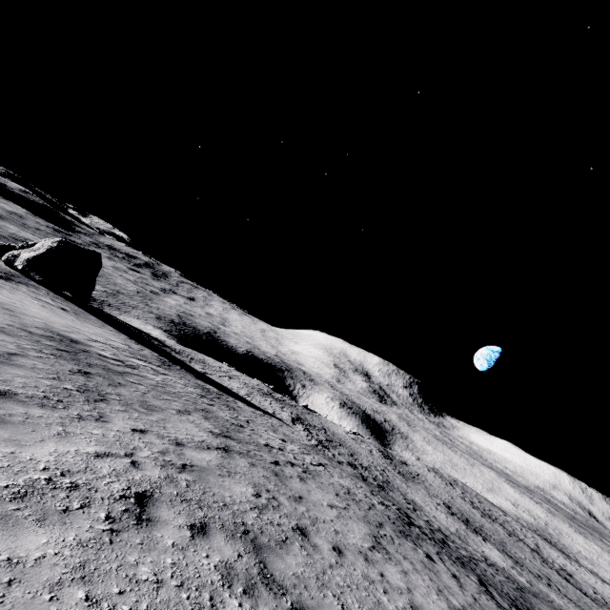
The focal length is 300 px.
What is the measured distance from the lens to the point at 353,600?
212 inches

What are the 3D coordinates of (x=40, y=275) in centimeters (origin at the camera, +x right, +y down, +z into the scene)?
(-2707, -298, 3122)

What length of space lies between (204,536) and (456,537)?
107 feet

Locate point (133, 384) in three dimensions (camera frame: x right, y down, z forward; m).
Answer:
(-7.28, 3.39, 12.98)

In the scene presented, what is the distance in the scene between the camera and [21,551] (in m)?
2.91

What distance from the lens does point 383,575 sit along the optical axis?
738 cm

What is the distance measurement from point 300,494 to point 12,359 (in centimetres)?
961

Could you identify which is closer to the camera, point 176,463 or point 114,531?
point 114,531

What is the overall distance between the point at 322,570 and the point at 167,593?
3.72 meters

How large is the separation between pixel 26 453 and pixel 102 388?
6.27m

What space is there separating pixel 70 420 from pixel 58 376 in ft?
11.9

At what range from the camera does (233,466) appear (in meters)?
9.09

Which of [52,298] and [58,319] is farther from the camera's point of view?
[52,298]

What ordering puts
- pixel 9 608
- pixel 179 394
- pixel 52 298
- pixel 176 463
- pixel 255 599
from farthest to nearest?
pixel 52 298 → pixel 179 394 → pixel 176 463 → pixel 255 599 → pixel 9 608

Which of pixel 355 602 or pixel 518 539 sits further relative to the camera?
pixel 518 539

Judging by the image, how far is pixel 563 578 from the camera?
122ft

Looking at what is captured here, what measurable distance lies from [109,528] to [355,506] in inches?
473

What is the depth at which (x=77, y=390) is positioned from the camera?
29.1 feet

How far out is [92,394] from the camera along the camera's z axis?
9.21 meters

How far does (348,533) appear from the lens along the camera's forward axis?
9023 mm

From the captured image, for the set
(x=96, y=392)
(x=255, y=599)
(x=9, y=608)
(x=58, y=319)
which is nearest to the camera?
(x=9, y=608)

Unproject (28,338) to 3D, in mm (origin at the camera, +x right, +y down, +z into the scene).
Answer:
(-10518, 1285, 11586)

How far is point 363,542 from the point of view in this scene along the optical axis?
29.3 ft
